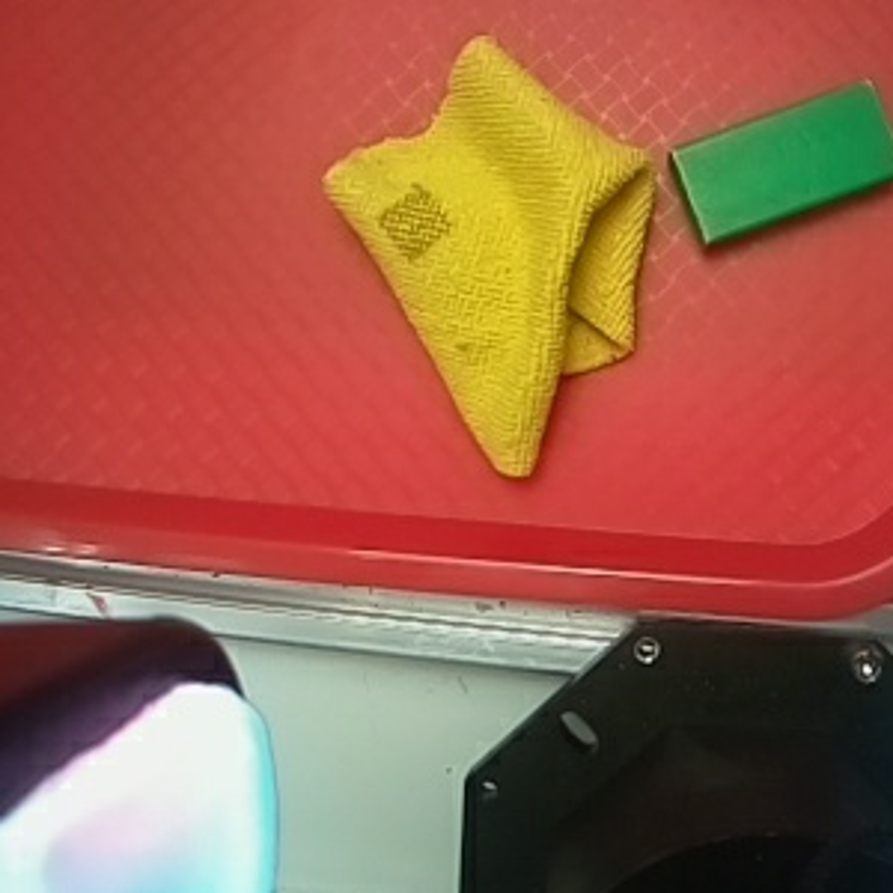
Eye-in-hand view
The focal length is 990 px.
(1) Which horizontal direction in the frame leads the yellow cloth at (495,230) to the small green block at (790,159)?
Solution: right
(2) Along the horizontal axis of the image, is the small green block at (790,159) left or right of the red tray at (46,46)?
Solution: right
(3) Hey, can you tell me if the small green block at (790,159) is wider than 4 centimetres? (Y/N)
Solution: N
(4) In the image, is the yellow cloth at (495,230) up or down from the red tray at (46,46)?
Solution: down
